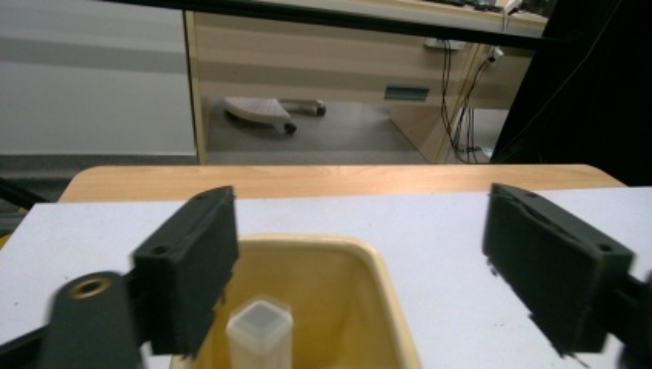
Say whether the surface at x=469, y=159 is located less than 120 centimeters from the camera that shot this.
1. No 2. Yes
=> 1
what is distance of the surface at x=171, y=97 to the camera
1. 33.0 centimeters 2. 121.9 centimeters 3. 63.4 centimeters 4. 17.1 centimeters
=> 2
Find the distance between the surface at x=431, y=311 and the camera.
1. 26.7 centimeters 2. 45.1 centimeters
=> 1
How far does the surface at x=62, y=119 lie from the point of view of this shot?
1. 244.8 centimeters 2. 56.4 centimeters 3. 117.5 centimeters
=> 3
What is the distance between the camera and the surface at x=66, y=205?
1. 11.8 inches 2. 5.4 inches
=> 1
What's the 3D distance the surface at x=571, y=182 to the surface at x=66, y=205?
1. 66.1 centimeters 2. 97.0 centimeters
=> 1
